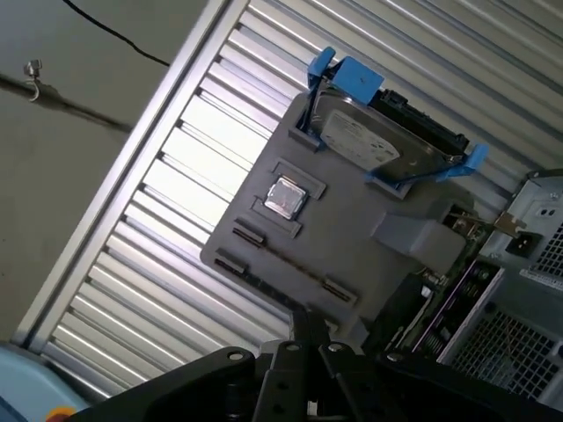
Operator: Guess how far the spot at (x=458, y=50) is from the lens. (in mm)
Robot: Roughly 353 mm.
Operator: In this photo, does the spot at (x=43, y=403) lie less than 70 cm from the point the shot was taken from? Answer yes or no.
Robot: Yes.
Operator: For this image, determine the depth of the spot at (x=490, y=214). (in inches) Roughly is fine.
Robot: Roughly 14 in.
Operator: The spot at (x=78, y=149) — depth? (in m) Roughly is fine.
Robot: Roughly 1.15 m.
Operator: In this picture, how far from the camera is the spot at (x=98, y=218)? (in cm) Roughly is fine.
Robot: Roughly 37 cm.
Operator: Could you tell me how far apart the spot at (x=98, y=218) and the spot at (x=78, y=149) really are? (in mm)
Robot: Roughly 939 mm.
